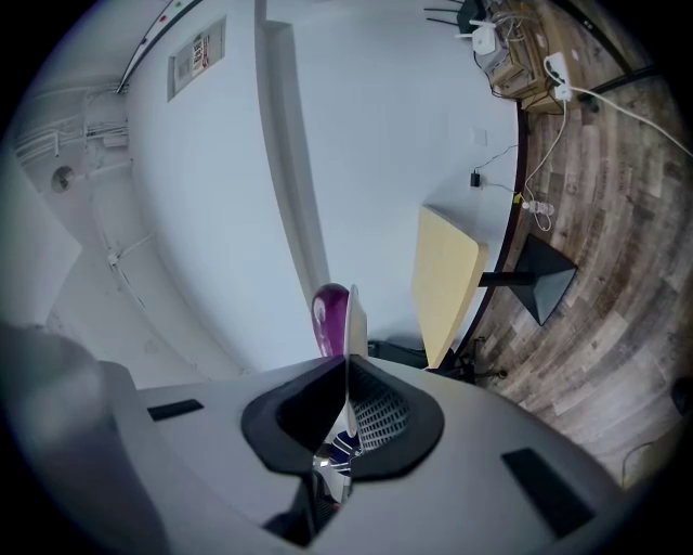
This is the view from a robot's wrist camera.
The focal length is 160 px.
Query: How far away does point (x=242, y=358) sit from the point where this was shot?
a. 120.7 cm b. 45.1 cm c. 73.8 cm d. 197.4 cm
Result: d.
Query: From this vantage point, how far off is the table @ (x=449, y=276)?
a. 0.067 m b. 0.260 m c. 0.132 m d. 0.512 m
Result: d.
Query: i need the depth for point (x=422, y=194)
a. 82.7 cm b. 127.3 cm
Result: a.
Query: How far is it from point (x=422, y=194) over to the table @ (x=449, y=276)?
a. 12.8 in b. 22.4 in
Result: b.
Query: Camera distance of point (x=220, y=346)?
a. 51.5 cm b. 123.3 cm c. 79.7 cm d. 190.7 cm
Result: d.
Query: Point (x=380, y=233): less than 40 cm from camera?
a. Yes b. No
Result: b.
